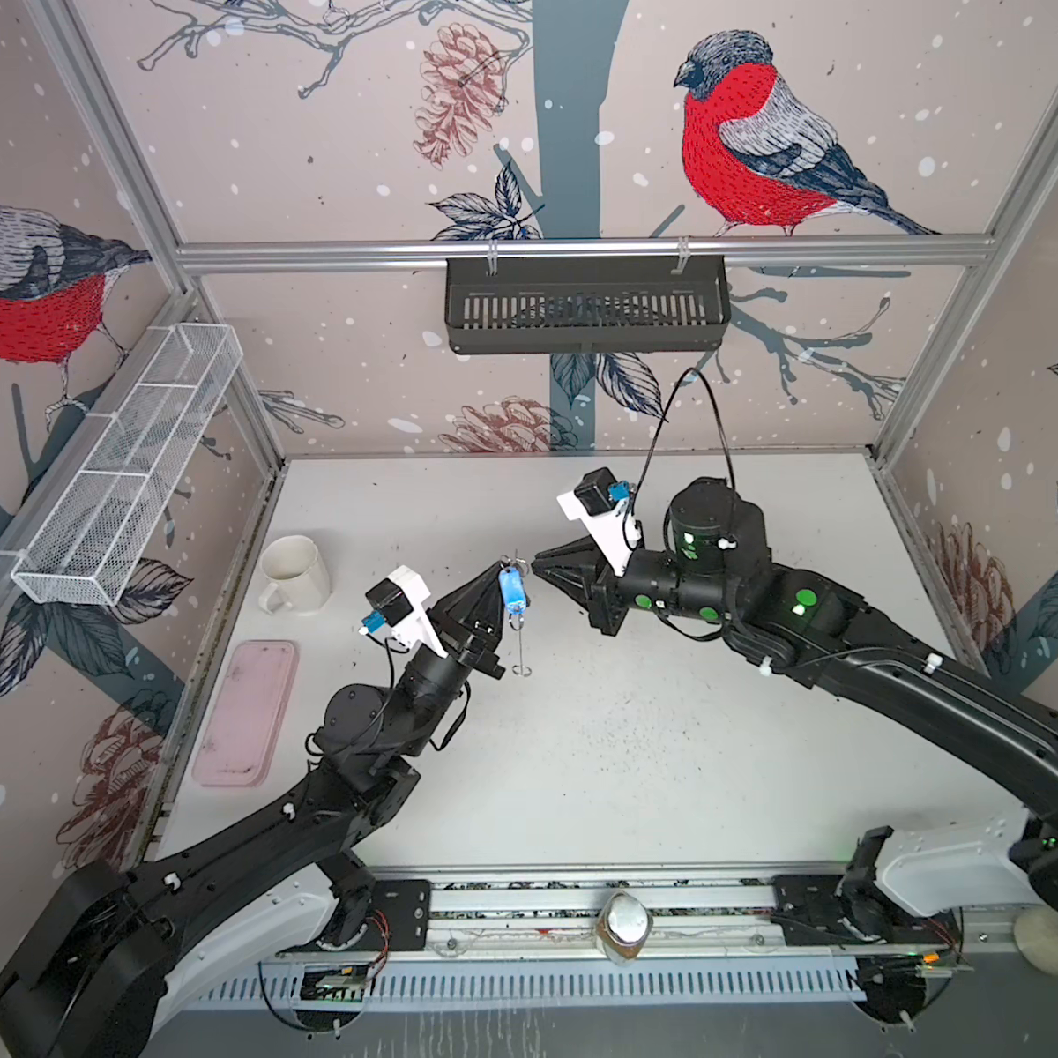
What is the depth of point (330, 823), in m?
0.56
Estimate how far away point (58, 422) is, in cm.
76.5
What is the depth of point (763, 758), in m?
0.87
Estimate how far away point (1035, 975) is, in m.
0.70
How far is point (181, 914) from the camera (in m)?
0.44
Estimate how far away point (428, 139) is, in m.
0.88
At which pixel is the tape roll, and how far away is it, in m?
(1043, 939), 0.687 m
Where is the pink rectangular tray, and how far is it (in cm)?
(244, 728), 88.9 cm
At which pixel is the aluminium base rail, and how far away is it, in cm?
(693, 912), 76.3 cm
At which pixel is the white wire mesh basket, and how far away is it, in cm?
(95, 534), 73.4 cm
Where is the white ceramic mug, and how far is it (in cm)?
(291, 565), 100.9 cm
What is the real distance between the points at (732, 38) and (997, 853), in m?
0.91
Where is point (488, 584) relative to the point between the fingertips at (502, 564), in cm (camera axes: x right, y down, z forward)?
-1.3, 1.8, -1.6
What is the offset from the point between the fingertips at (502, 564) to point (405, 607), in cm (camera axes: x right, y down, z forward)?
-8.2, 3.2, -8.3
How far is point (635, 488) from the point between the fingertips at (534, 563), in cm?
15.3
